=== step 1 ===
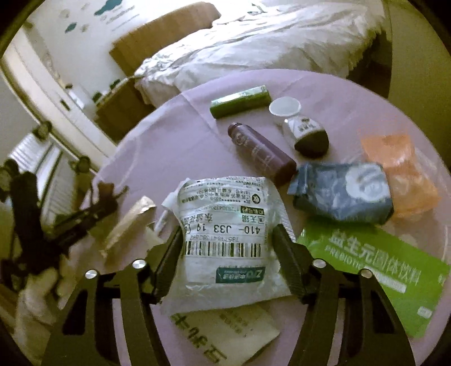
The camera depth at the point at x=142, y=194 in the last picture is 0.209 m.
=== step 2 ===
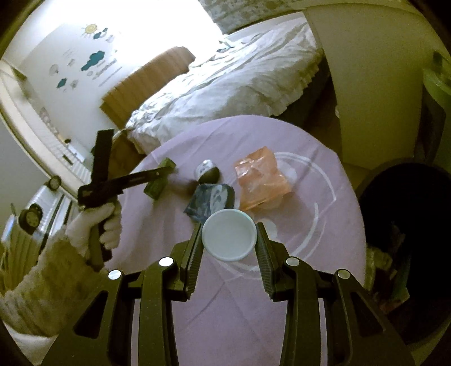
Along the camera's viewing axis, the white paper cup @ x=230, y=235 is 0.112 m out.
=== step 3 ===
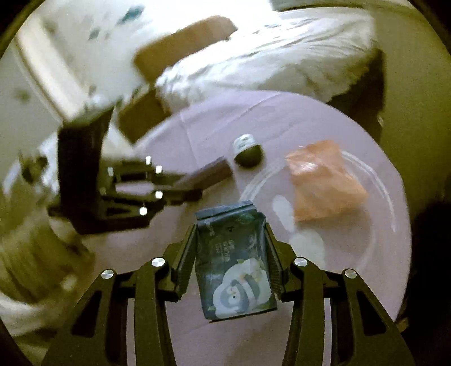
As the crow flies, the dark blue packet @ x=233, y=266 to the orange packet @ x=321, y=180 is 0.099 m.
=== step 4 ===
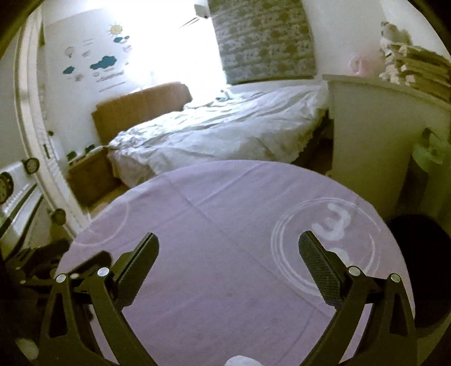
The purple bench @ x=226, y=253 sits 0.209 m from the camera.
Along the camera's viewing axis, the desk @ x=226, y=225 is 0.251 m out.
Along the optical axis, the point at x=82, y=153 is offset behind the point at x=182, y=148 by 0.912 m.
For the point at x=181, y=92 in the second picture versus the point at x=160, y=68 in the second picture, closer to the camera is the point at x=181, y=92 in the second picture.
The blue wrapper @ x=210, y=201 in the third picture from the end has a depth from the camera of 0.216 m.
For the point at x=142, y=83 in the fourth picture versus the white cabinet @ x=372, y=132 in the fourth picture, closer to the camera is the white cabinet @ x=372, y=132 in the fourth picture.
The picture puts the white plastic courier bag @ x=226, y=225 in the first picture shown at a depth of 0.106 m.
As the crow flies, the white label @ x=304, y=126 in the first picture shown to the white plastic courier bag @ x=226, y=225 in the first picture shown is 0.121 m.
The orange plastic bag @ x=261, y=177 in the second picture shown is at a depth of 0.192 m.
